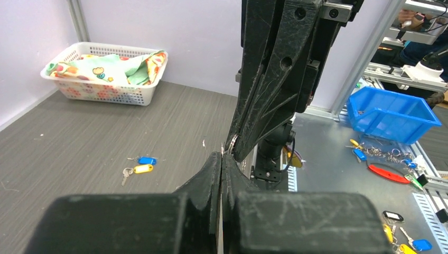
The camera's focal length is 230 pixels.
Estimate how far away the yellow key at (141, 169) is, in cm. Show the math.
Actual size ≈ 5.0 cm
Edge pixels: (133, 169), (152, 169)
Apparent size = 152 - 133 = 19 px
Distance = focal length × actual size / apparent size = 230 × 5.0 / 19 = 60.5 cm
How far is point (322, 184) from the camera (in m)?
0.630
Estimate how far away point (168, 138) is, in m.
0.691
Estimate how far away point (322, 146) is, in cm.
74.8
